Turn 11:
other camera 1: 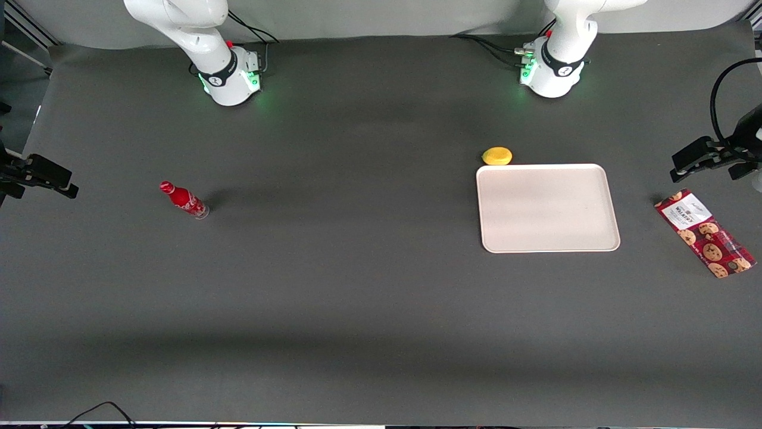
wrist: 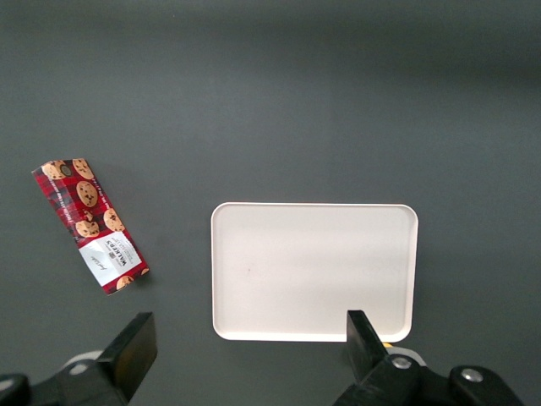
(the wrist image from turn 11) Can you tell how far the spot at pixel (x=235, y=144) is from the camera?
59.4 centimeters.
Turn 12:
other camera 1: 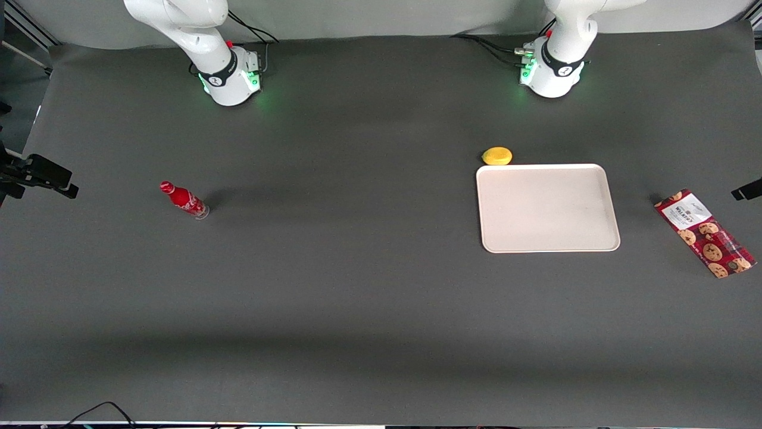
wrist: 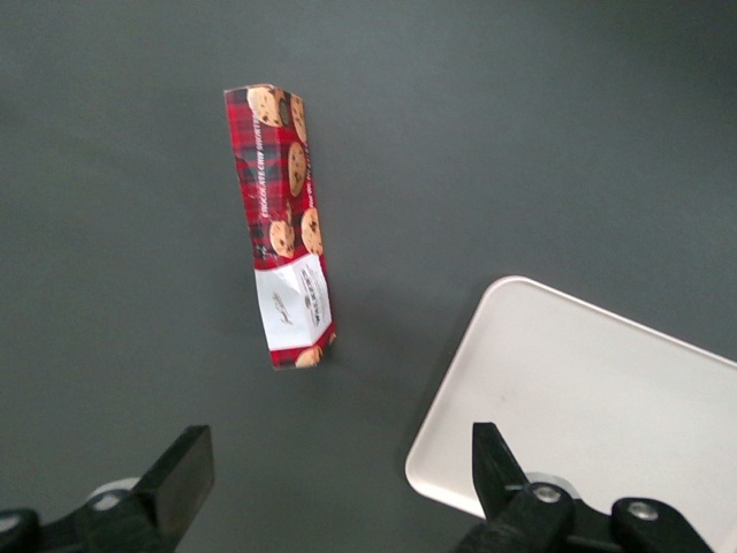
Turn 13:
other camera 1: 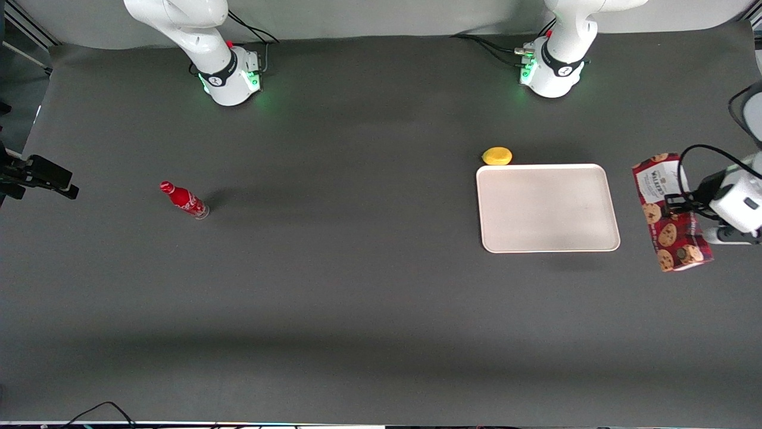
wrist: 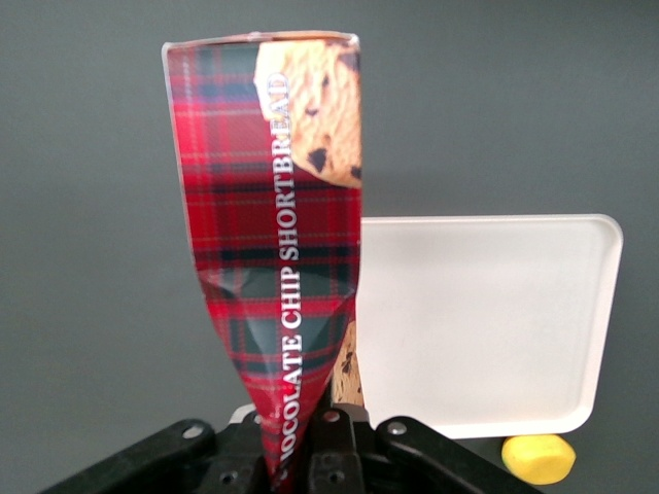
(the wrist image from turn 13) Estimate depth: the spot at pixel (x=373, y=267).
It's roughly 43.1 centimeters from the lens.
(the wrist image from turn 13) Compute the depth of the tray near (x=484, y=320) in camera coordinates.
It's 45.3 centimeters away.
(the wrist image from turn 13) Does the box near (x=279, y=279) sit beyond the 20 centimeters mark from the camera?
No
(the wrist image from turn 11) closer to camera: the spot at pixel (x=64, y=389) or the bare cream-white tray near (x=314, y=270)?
I'd say the spot at pixel (x=64, y=389).
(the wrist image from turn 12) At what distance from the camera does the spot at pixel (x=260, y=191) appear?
35.8 centimeters from the camera.
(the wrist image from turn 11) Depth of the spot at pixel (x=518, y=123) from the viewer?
57.9 centimeters, roughly.
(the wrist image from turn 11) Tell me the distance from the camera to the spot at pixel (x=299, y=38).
The depth is 57.1 centimeters.
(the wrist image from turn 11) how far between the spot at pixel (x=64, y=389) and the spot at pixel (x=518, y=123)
72.3 centimeters or so.
